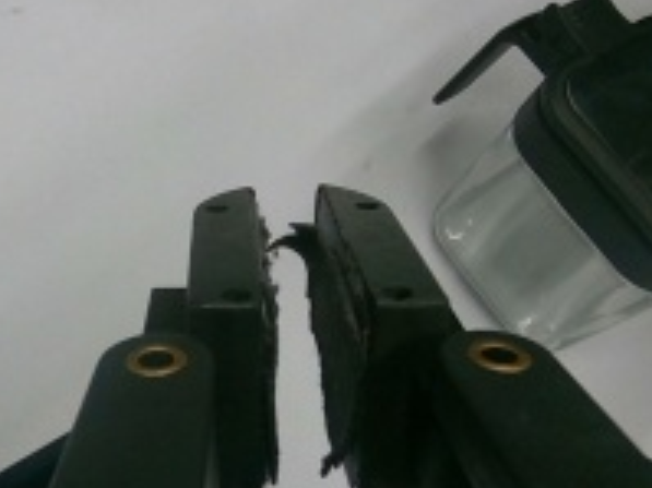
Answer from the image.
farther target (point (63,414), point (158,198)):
point (158,198)
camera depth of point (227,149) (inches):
10.8
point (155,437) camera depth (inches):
2.5
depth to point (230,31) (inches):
11.8
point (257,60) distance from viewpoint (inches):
11.7
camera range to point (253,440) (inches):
3.3
